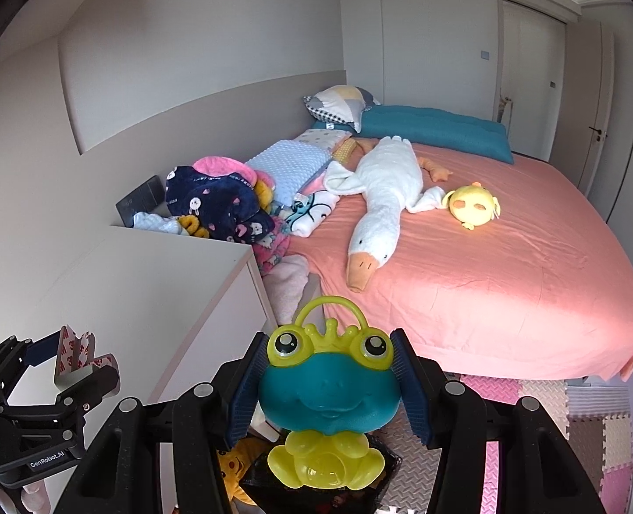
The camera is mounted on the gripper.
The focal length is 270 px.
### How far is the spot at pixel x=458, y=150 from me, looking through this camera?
Estimated at 149.2cm.

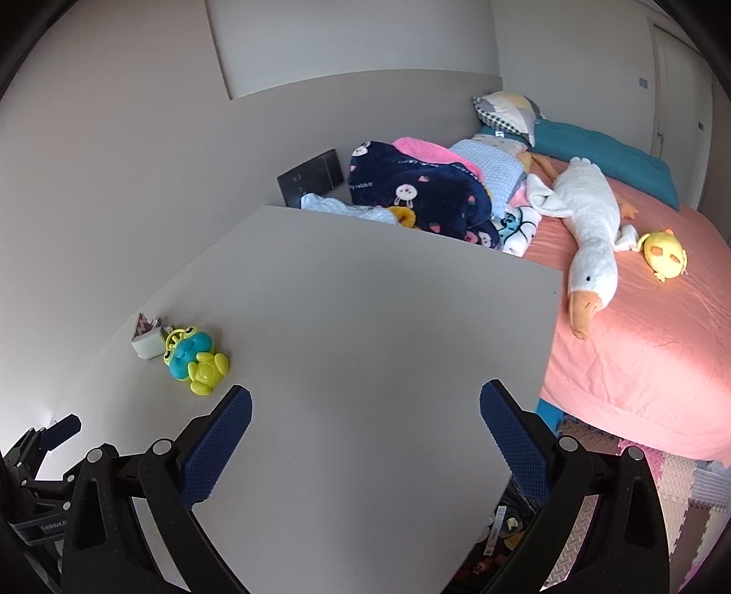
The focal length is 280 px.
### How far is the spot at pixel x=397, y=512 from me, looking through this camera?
Estimated at 13.7cm.

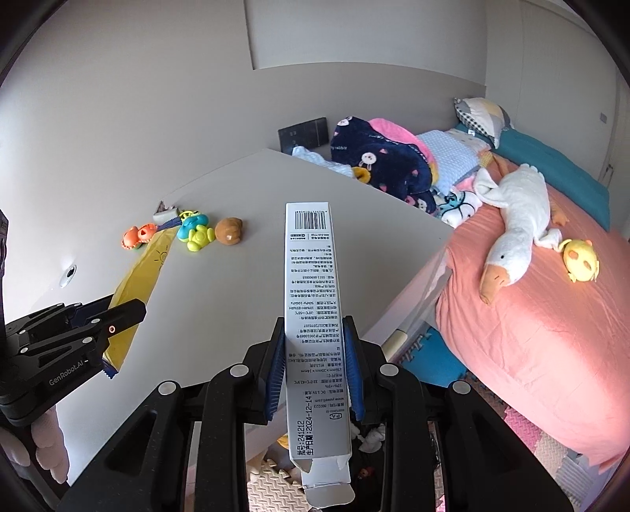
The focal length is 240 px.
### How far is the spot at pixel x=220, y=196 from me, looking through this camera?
Estimated at 41.8cm.

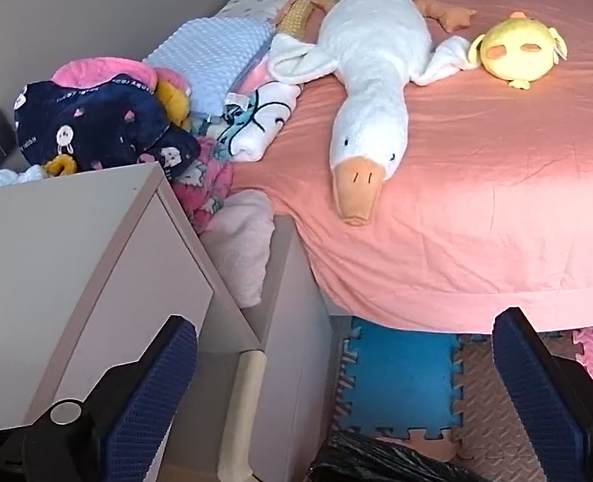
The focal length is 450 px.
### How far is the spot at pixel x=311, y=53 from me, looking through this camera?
Estimated at 97.4cm.

